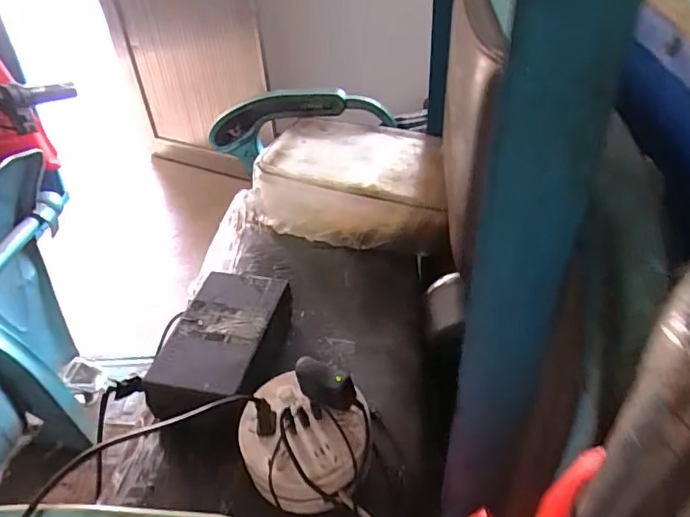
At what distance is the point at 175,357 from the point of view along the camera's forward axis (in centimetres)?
59.3

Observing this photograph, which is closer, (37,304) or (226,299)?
(226,299)

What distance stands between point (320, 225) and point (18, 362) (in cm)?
56.6

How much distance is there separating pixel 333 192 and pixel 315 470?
1.344ft

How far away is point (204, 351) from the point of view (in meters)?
0.60

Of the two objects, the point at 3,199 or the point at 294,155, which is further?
the point at 3,199

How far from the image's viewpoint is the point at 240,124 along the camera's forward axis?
0.98 meters

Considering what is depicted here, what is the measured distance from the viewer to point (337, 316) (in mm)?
821

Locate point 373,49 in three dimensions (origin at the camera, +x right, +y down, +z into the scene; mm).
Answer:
(47, -343, 876)

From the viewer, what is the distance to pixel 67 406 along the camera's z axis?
983 millimetres

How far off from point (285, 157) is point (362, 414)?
46.1cm

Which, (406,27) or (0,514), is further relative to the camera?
(406,27)

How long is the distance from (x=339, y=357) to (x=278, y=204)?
28.3cm

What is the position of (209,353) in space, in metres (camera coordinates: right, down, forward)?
(-0.151, 0.105, 0.595)

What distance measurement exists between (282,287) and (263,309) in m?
0.05

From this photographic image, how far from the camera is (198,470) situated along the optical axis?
0.66 metres

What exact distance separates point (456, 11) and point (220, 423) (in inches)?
21.31

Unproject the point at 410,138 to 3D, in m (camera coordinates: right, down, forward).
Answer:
(0.111, -0.205, 0.910)

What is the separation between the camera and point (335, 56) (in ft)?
2.90

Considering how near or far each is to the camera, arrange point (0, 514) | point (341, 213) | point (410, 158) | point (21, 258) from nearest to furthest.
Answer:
point (0, 514), point (341, 213), point (410, 158), point (21, 258)

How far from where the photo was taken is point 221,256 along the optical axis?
863 millimetres

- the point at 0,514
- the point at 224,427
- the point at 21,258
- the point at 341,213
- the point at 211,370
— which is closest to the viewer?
the point at 0,514

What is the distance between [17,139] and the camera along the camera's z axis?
1106 mm
